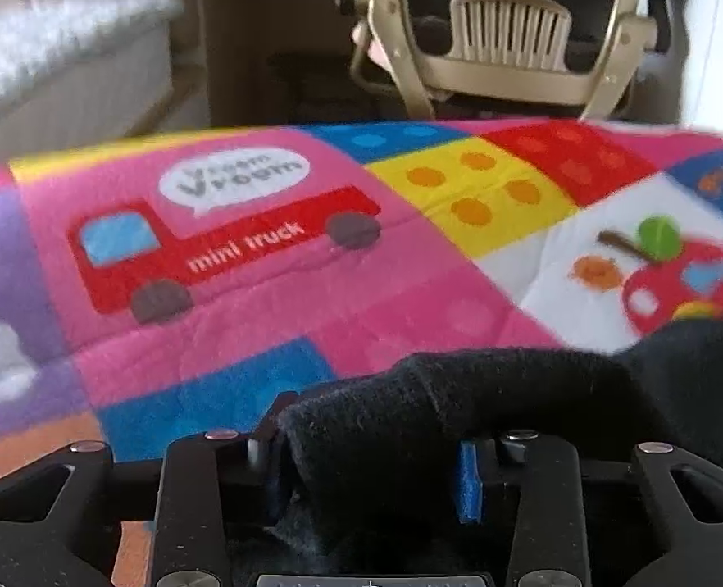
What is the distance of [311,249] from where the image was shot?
297 mm

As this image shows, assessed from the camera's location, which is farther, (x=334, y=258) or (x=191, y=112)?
(x=191, y=112)

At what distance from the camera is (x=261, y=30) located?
5.148ft

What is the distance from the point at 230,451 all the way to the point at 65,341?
167 mm

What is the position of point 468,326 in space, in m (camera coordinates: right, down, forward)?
(0.047, 0.015, 0.271)

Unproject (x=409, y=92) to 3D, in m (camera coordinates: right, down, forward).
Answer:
(0.073, -0.307, 0.906)

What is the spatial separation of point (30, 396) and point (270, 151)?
21.6cm

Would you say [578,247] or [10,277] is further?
[578,247]

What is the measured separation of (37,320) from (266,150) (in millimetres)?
182

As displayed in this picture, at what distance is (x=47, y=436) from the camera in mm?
197

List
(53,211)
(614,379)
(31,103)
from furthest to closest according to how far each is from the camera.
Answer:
1. (31,103)
2. (53,211)
3. (614,379)

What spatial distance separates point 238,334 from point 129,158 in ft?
0.561

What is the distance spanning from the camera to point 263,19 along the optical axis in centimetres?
154.6

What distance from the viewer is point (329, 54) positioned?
161.7cm

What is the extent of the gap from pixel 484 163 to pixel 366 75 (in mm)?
711

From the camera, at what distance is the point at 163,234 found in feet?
0.963

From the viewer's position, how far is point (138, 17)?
0.906m

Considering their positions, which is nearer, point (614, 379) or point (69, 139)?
point (614, 379)

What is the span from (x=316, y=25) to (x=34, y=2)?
77.1 centimetres

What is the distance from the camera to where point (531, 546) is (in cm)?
7.1

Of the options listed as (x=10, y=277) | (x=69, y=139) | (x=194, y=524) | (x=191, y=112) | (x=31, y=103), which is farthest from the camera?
(x=191, y=112)

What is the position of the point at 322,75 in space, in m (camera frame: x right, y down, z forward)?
(-0.109, -0.606, 1.637)

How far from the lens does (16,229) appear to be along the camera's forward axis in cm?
28.5
